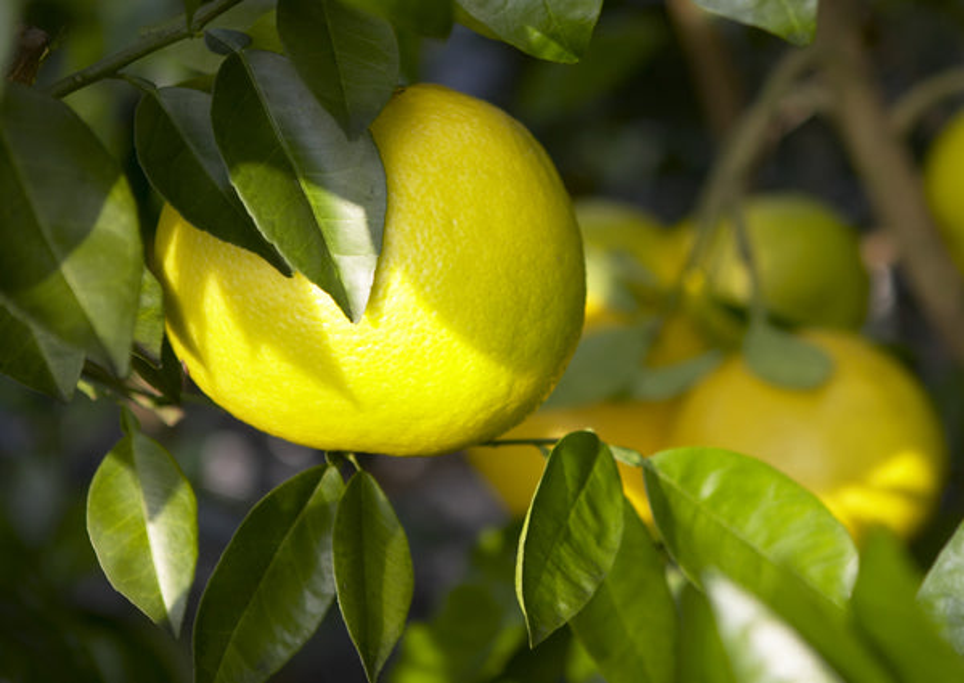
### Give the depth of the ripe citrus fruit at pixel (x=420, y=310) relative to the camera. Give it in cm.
36.2

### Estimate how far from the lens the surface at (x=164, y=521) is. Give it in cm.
37.9

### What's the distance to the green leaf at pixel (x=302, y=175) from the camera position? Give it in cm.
34.3

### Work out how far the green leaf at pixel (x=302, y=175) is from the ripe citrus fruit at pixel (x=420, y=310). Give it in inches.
1.7

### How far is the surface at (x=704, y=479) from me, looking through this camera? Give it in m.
0.392

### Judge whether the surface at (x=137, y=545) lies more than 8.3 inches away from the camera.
Yes

